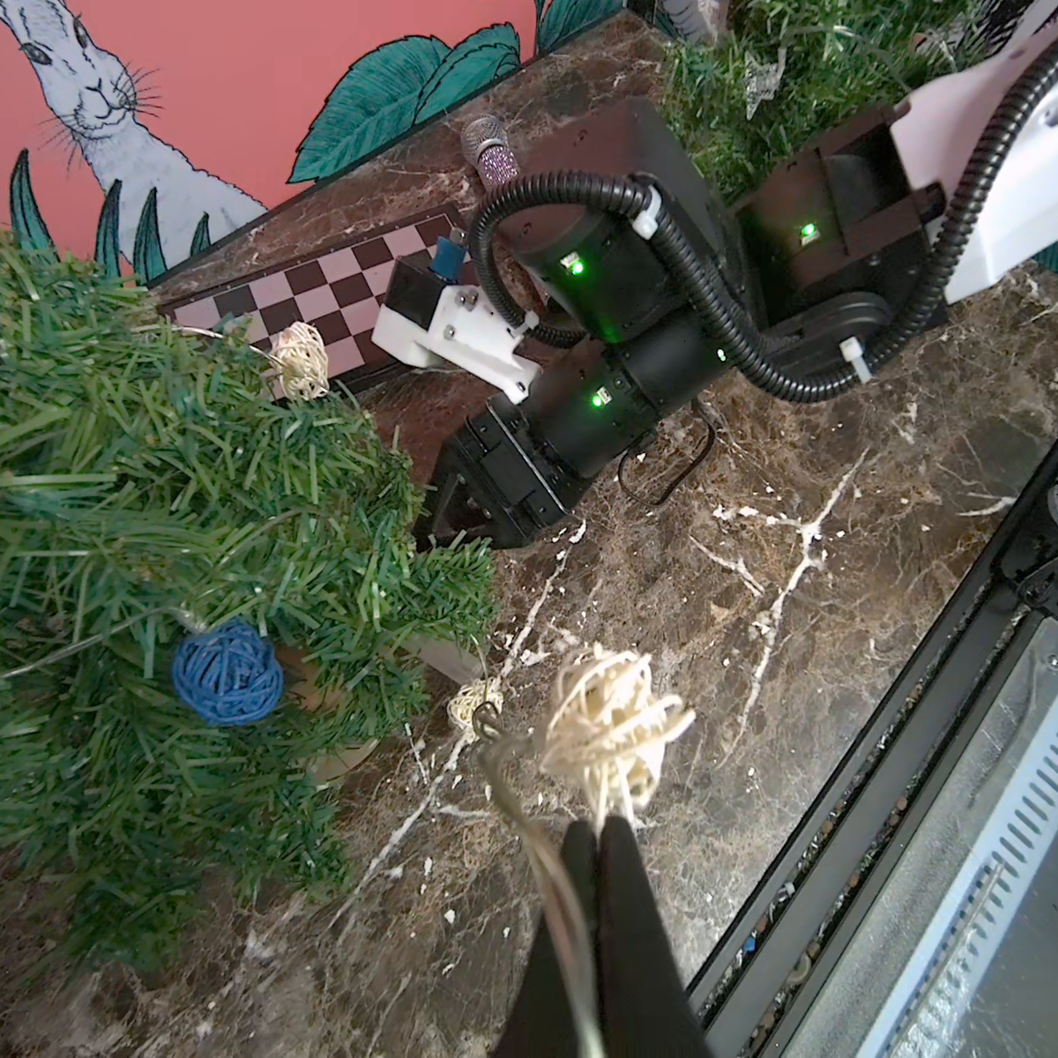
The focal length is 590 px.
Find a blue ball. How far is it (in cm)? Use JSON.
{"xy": [227, 674], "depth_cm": 17.1}
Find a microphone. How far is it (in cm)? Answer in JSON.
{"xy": [486, 148], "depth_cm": 60.7}
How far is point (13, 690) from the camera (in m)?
0.18
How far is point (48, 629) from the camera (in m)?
0.17
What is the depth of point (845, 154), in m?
0.23
